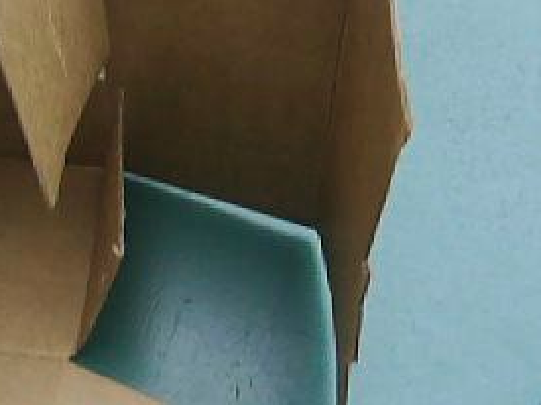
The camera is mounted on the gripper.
The photo places pixel (0, 315) at a depth of 423 mm.
The photo places pixel (274, 118) at a depth of 407 mm.
The photo places pixel (262, 388) at a depth of 417 mm.
The photo places pixel (435, 378) at a depth of 423 mm.
The photo places pixel (451, 99) at a depth of 498 mm.
The photo places pixel (40, 266) at a depth of 435 mm.
